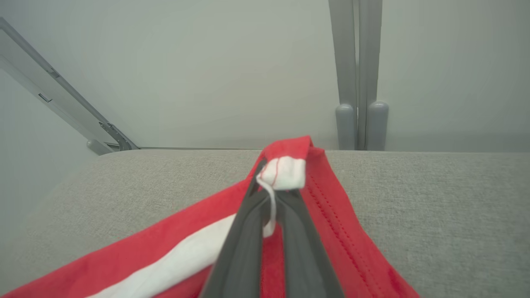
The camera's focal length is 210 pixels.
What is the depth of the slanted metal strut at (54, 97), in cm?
77.2
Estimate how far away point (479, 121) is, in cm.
38.4
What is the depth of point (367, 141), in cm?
50.8
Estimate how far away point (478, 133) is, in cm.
40.2
